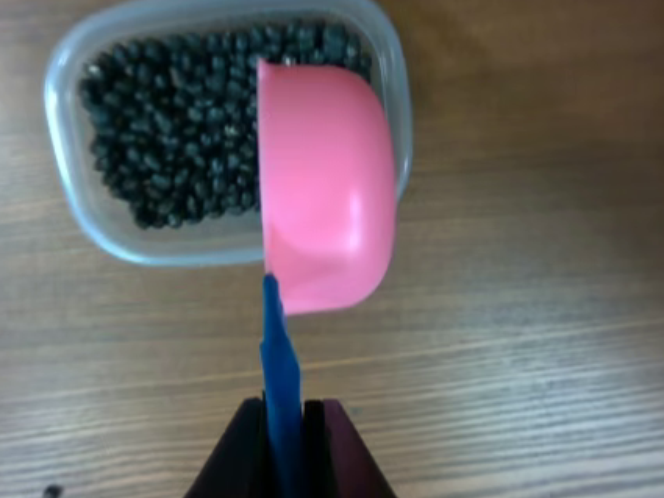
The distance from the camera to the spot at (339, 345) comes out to 338mm.
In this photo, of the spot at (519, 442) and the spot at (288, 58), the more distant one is the spot at (519, 442).
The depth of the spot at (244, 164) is 255mm.
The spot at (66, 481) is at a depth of 346mm.
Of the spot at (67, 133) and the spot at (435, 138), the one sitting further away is the spot at (435, 138).
